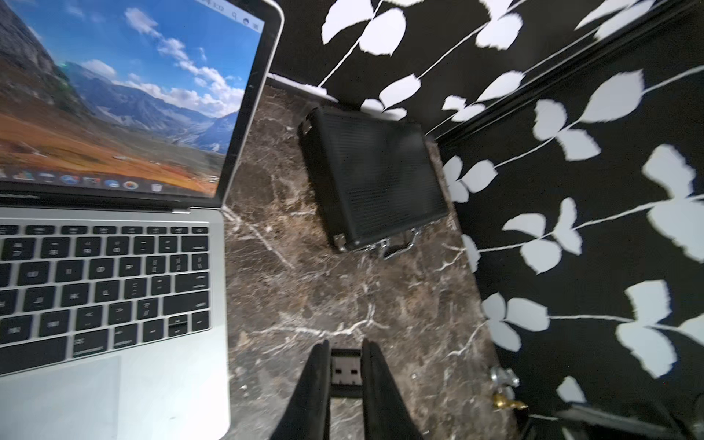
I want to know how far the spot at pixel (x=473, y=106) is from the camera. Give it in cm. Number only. 65.7
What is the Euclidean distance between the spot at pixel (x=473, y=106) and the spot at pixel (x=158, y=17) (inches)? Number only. 27.4
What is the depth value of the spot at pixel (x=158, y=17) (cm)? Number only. 15.9
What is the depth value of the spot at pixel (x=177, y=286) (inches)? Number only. 9.7
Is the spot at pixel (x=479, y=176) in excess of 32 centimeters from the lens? yes
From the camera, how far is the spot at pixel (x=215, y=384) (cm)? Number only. 24.2
